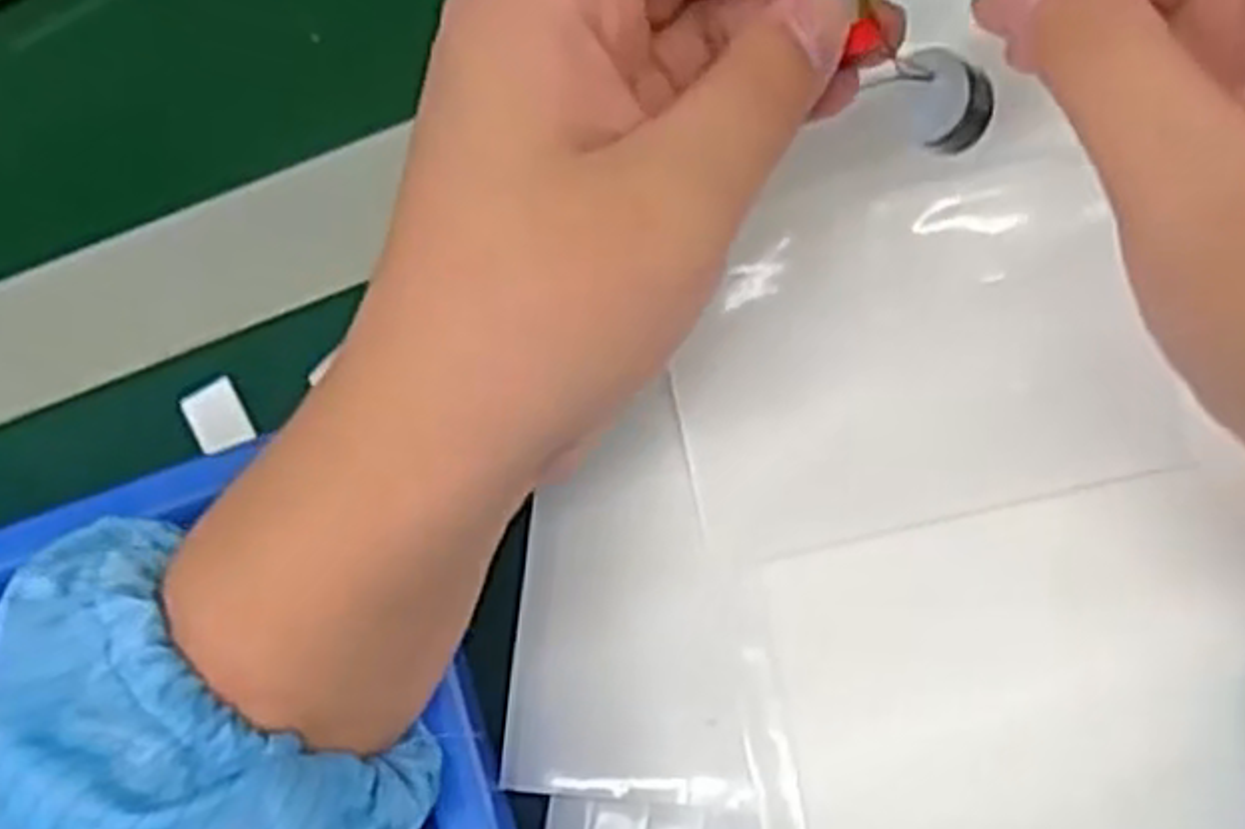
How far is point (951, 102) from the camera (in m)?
0.30
